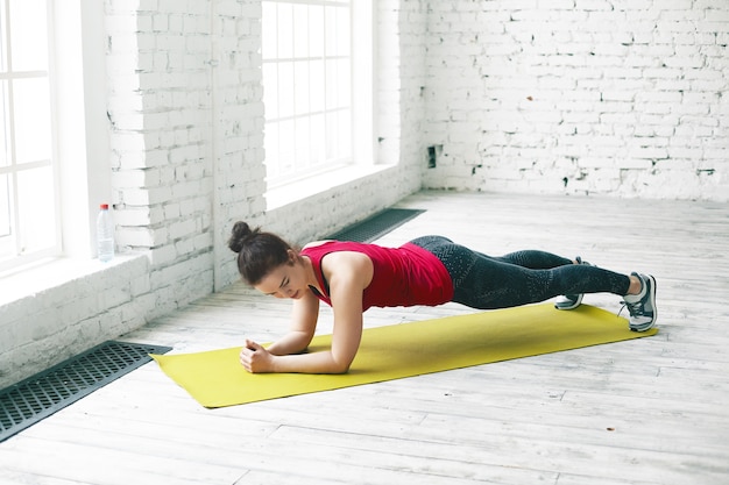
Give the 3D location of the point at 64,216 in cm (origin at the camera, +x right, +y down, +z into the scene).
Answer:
(-111, -10, 375)

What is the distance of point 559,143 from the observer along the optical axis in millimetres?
7164

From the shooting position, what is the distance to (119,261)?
3.75m

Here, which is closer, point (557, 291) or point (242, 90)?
point (557, 291)

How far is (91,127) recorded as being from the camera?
3.71 meters

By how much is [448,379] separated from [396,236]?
97.3 inches

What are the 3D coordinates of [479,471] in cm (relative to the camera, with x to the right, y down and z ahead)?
(29, 57, 252)

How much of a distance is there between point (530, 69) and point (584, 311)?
344 cm

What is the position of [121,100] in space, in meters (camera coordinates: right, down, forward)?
(-0.91, -0.53, 3.80)

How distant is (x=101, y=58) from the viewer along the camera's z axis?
375 cm

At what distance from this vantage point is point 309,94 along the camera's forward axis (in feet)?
19.4

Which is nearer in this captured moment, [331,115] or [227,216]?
[227,216]

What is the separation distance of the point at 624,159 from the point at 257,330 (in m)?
3.99

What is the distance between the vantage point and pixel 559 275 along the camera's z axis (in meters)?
3.56

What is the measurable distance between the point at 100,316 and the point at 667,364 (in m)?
1.99

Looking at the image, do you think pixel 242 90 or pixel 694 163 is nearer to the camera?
pixel 242 90

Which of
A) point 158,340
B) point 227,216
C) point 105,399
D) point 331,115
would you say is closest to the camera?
point 105,399

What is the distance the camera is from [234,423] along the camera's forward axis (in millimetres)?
2859

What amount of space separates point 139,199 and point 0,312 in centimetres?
90

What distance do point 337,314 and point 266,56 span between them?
8.28ft

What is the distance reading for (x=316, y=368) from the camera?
3217 millimetres

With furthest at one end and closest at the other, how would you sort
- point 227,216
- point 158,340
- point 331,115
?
1. point 331,115
2. point 227,216
3. point 158,340

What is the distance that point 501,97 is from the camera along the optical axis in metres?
7.24
